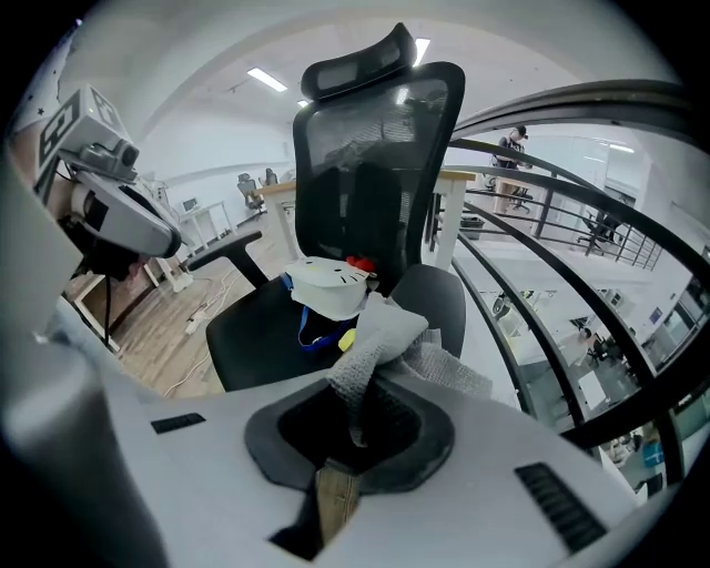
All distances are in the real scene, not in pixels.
point (276,266) → point (366,226) length:
146.7 cm.
point (335,231) z-depth:
47.5 cm.
point (382,179) distance from viewpoint:
33.5 cm.
